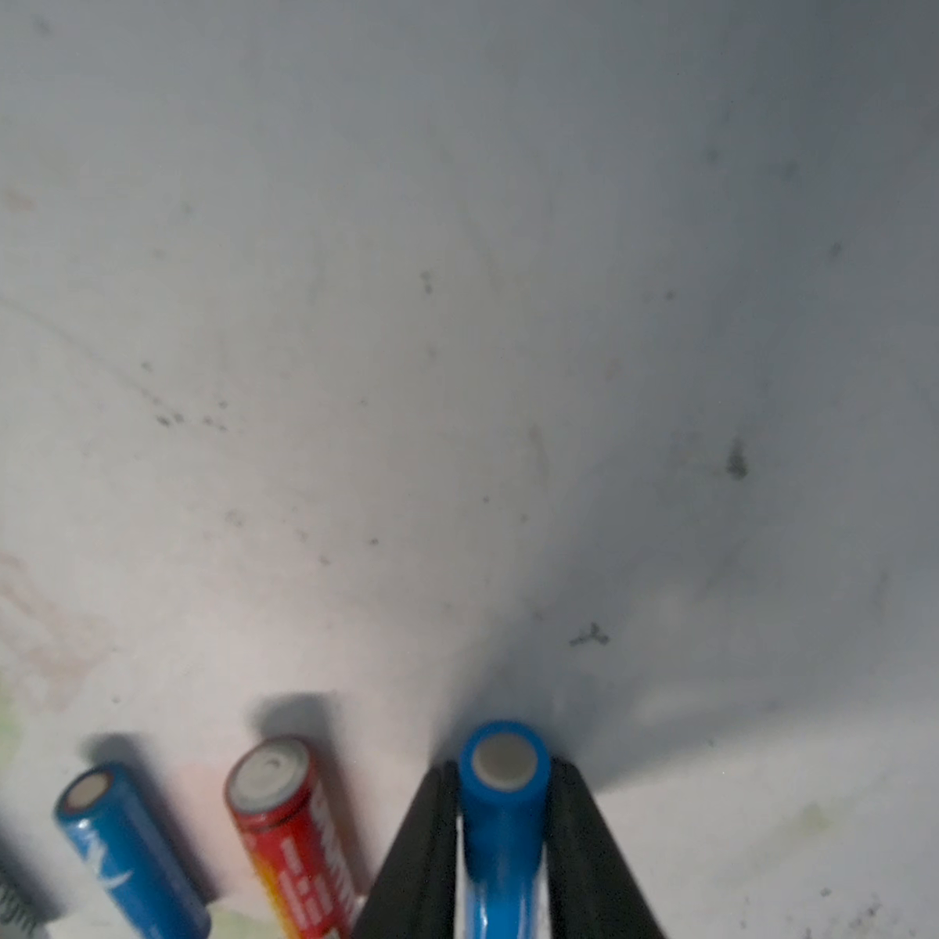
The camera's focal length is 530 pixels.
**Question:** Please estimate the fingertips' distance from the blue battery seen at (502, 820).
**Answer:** 0.016 m

